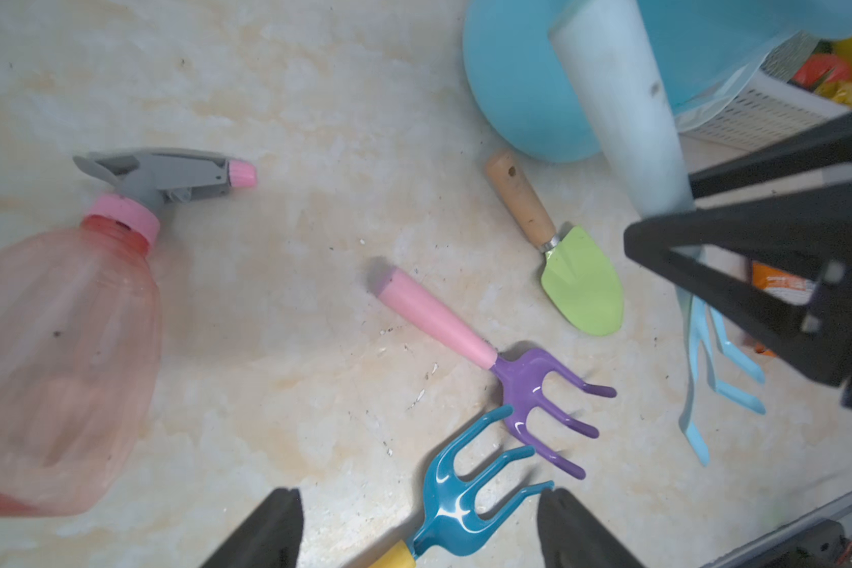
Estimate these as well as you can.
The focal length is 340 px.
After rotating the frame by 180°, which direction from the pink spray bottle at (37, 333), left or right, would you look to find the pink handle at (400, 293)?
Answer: Left.
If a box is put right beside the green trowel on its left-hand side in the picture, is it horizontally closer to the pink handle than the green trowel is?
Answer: Yes.
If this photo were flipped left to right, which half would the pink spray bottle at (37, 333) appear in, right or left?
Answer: Right.
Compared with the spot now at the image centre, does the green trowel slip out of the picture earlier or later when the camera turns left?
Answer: Earlier.
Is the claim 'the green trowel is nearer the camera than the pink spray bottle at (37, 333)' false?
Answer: Yes.
